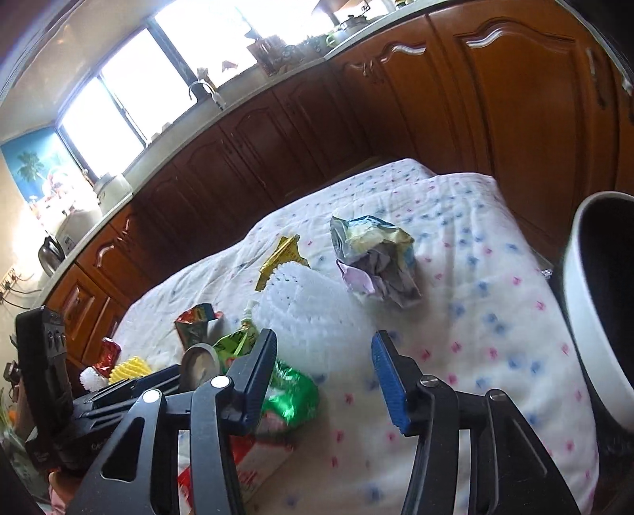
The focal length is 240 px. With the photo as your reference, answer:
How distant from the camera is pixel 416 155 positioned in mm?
929

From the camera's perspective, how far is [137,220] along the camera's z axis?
1.110 metres

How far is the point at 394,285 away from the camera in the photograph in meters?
0.156

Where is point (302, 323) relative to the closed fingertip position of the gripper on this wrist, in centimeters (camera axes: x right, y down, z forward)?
(-1.3, -0.7, 1.1)

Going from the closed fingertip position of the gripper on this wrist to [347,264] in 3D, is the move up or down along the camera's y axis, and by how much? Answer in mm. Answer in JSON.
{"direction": "up", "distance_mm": 42}

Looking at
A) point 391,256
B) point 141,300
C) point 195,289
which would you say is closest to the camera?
point 391,256

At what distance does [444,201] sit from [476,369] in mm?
170

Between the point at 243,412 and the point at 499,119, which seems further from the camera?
the point at 499,119

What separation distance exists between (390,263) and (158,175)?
151.2 cm

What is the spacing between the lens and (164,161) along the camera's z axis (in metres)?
1.093

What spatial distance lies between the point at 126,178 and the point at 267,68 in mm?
1461

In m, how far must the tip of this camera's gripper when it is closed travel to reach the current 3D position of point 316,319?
0.014

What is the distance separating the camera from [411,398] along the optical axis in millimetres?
72

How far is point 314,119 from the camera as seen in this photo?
1.189m

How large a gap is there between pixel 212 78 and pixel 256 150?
857mm

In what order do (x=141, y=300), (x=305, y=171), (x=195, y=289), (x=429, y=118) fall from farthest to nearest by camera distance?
(x=305, y=171), (x=429, y=118), (x=141, y=300), (x=195, y=289)

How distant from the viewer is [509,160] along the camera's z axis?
1.460ft

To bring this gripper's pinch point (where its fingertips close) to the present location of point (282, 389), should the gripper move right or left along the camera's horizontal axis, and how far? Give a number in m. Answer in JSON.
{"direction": "left", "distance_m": 0.028}

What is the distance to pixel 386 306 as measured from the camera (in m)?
0.180

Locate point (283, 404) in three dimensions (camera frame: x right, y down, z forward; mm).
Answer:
(-23, 81, 133)

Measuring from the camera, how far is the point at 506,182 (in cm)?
51.1

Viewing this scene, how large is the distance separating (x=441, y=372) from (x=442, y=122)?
80.1 centimetres

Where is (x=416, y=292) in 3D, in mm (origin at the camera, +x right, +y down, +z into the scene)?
(64, 14, 157)

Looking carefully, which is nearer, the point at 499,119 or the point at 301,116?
the point at 499,119

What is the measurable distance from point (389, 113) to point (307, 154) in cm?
57.7

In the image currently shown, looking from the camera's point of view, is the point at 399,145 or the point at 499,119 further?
the point at 399,145

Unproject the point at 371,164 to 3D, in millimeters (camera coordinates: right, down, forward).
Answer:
(306, -667, 1396)
